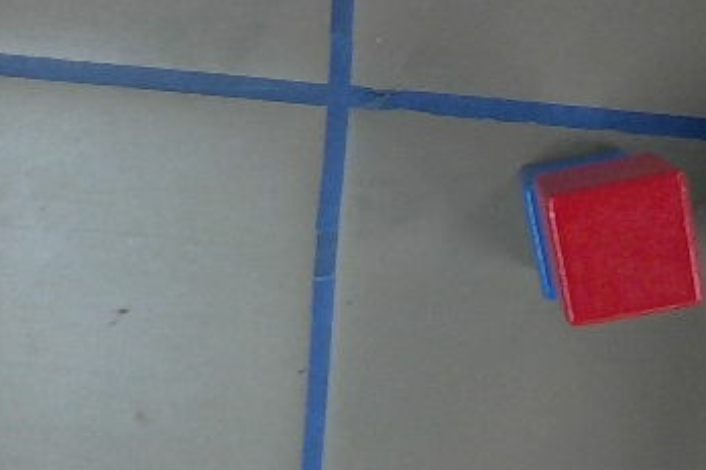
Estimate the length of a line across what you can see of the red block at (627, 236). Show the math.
Physical size ≈ 5.0 cm
Opposite edges: (550, 250), (693, 225)
Size in the image = sqrt((693 - 550)^2 + (250 - 225)^2) = 145 px
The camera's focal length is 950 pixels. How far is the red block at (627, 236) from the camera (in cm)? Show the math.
Depth = focal length * physical size / size in the image = 950 * 5.0 / 145 = 32.8 cm
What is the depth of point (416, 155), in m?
0.425
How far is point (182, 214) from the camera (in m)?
0.433
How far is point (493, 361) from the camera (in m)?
0.442
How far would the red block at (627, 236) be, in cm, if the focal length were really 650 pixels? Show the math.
Depth = focal length * physical size / size in the image = 650 * 5.0 / 145 = 22.4 cm
